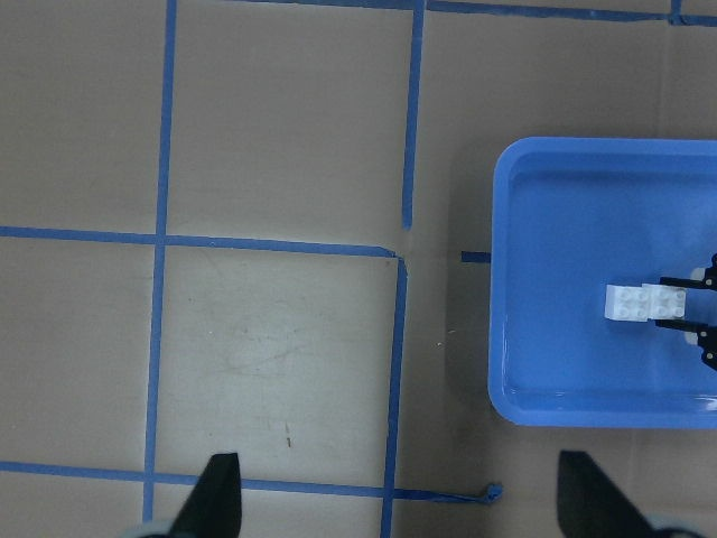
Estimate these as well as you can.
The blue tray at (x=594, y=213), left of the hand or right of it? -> right
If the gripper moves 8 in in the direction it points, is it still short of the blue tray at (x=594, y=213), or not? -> Yes.
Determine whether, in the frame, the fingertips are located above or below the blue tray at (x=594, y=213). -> Below.
